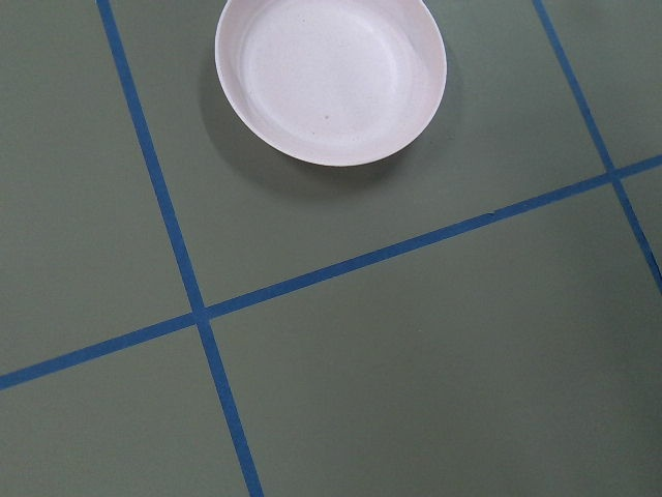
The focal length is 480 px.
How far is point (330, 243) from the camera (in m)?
0.410
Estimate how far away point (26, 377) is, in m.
0.358
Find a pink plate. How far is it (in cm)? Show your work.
Location: (336, 82)
Edges: (221, 82), (444, 82)
Size in pixels = 444 - 221 = 223 px
Actual size ~ 19.2 cm
Distance = focal length * actual size / size in pixels = 480 * 19.2 / 223 = 41.3 cm
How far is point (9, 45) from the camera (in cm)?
39.8
